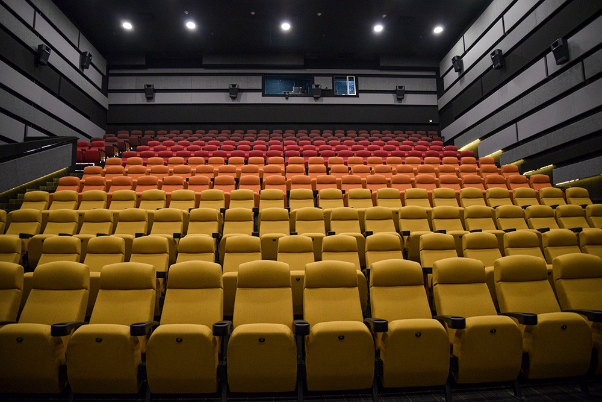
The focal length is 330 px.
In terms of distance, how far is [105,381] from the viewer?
1.44 m

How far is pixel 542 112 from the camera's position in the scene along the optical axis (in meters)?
5.21

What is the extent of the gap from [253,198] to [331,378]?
2.35m

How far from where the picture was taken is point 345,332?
1.45m

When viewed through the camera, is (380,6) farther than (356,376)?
Yes

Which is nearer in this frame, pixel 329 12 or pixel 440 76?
pixel 329 12

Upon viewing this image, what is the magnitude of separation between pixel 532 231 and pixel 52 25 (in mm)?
8485

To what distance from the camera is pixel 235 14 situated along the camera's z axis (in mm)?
7090

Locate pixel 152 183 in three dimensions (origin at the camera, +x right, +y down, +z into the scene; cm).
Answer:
(-181, -21, 403)

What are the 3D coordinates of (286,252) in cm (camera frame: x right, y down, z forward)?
(-10, 35, 228)

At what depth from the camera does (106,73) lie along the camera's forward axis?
8453 millimetres

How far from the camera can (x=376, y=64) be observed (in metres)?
8.81

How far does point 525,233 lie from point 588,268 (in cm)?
51

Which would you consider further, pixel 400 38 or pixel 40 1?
pixel 400 38

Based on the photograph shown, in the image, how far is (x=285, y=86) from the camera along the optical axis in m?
8.70

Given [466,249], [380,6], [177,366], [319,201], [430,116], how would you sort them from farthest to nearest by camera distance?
[430,116] → [380,6] → [319,201] → [466,249] → [177,366]

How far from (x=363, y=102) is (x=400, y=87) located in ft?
3.38

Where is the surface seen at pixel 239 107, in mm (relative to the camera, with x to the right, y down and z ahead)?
(-1574, -2403, 8492)

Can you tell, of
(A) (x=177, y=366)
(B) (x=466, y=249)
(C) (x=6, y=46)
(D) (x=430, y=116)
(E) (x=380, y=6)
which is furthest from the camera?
(D) (x=430, y=116)

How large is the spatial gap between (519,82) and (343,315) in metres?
5.94

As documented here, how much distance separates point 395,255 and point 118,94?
8698 mm

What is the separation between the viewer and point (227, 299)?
6.61 ft

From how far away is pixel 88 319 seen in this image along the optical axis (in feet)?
6.35
